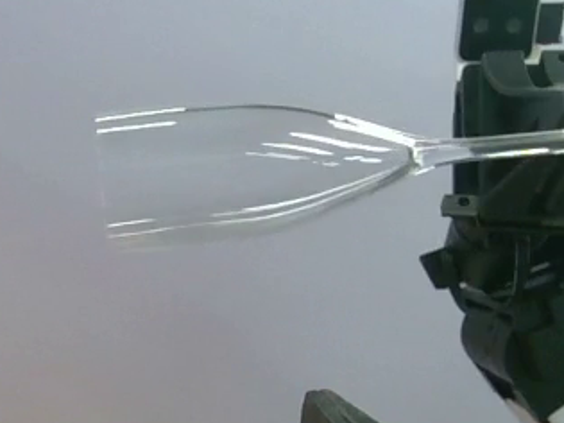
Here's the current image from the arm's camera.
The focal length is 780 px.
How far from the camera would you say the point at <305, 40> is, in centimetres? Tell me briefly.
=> Relative to the camera, the point at <305, 40> sits at a depth of 82.2 cm.
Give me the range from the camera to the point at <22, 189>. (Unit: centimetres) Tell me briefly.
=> The estimated depth of the point at <22, 189> from the camera is 78.9 cm.
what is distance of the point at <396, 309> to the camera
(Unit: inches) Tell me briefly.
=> The point at <396, 309> has a depth from the camera of 33.5 in.
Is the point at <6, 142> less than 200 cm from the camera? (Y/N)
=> Y.
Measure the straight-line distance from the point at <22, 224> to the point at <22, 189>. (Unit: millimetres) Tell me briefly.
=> The point at <22, 224> and the point at <22, 189> sit about 38 mm from each other.
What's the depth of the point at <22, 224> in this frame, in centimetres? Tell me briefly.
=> The z-distance from the camera to the point at <22, 224> is 79.1 cm.
